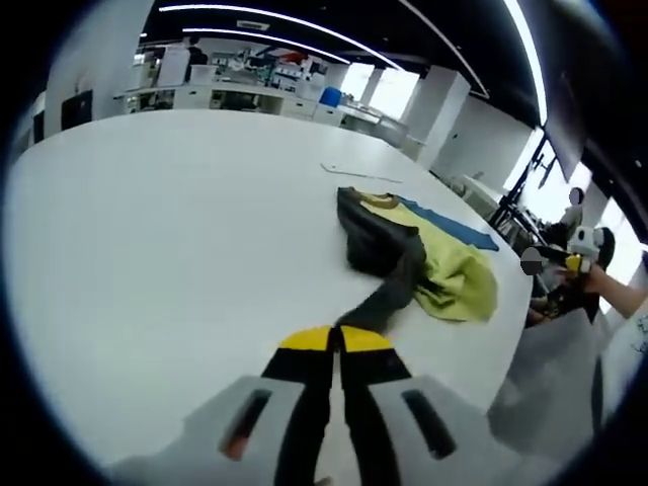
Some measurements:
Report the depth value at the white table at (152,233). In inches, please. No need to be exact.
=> 8
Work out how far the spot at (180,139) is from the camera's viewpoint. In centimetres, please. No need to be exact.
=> 42
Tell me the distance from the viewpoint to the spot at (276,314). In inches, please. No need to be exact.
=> 8
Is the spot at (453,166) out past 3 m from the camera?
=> yes
